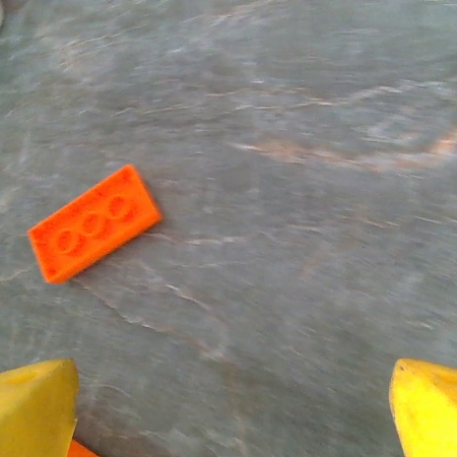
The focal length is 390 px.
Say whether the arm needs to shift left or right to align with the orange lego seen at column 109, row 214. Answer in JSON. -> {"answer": "left"}
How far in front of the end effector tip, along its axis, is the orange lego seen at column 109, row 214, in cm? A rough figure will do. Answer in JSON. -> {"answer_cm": 11}
